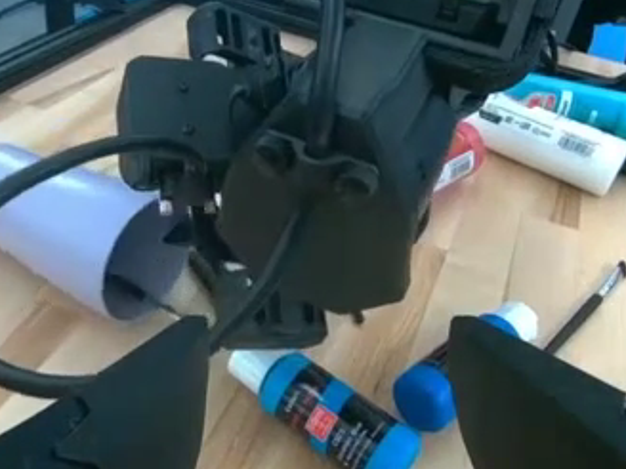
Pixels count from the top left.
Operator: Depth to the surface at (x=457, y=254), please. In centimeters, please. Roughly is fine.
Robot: around 44 cm
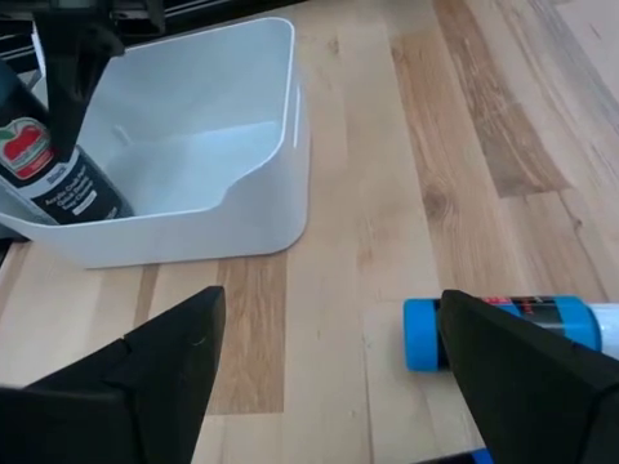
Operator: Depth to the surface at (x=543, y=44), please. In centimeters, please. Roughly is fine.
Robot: around 32 cm
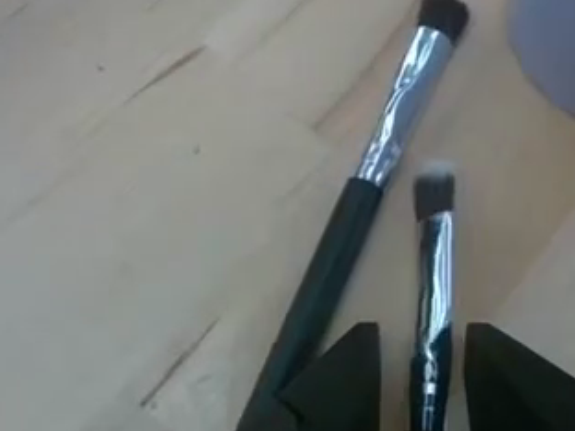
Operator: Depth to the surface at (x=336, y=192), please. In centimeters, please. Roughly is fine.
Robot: around 12 cm
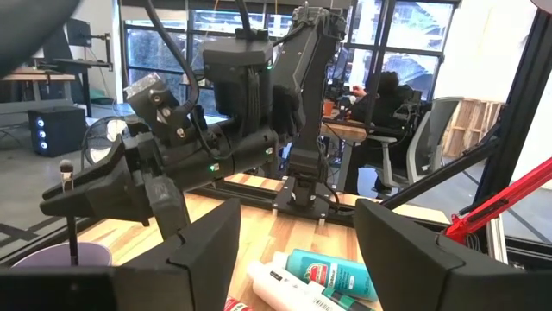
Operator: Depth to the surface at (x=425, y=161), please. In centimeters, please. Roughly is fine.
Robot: around 176 cm
